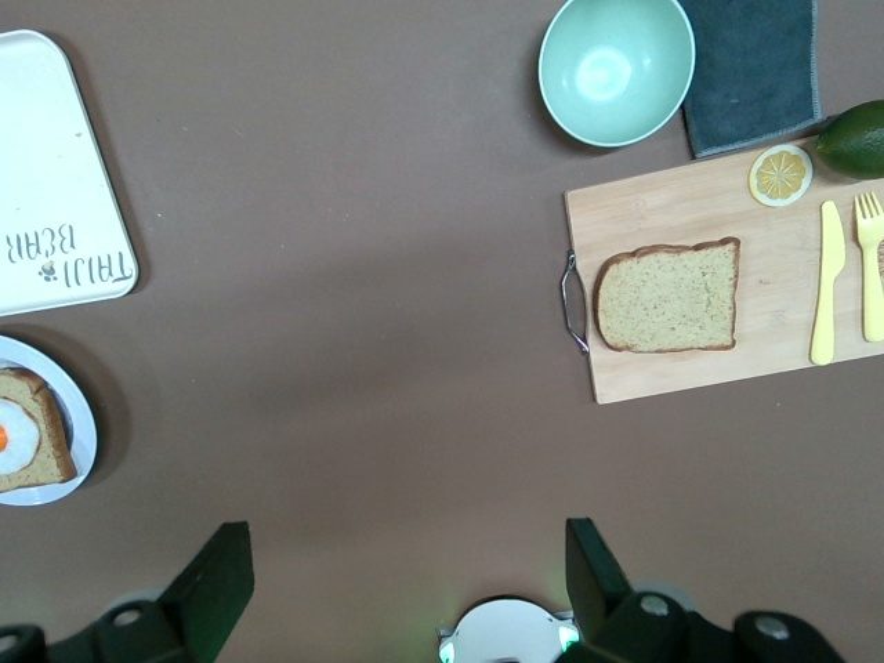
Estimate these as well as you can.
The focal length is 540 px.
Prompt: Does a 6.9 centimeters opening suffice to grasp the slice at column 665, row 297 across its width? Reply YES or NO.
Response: NO

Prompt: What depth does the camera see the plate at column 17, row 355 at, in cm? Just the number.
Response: 58.7

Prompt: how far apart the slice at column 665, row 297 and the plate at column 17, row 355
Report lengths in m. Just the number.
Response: 0.704

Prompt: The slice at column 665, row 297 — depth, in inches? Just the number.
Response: 21.5

